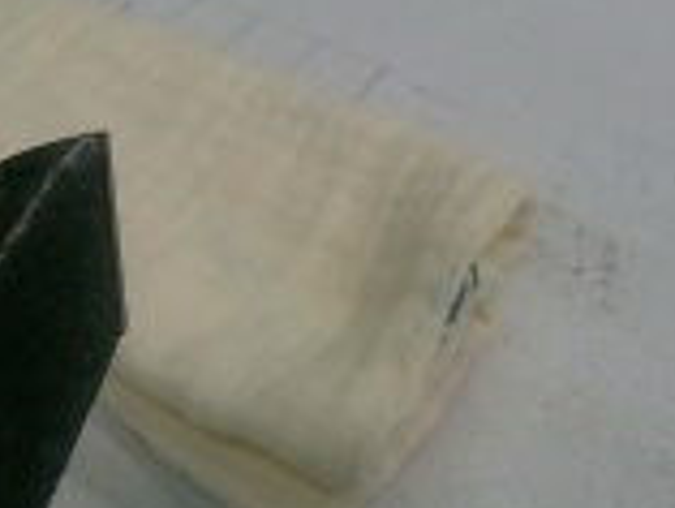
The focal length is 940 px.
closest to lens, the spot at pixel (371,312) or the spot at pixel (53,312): the spot at pixel (53,312)
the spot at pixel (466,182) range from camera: 17.6 cm
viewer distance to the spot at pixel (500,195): 17.5 cm
